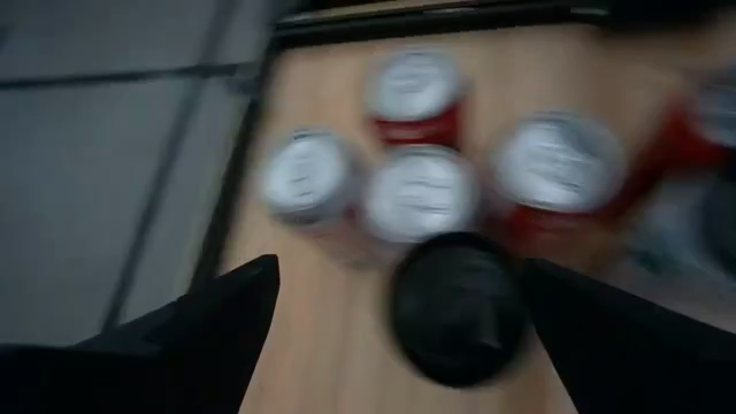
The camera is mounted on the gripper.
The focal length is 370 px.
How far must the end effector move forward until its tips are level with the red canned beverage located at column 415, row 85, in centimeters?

12.6

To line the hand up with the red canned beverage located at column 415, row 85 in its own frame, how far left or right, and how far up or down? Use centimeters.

1.5 to the right, then 5.0 up

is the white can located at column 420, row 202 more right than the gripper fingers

Yes

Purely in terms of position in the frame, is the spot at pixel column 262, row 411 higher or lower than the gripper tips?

Lower

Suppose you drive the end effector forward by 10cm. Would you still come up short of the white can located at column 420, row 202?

No

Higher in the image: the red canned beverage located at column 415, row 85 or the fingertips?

The red canned beverage located at column 415, row 85

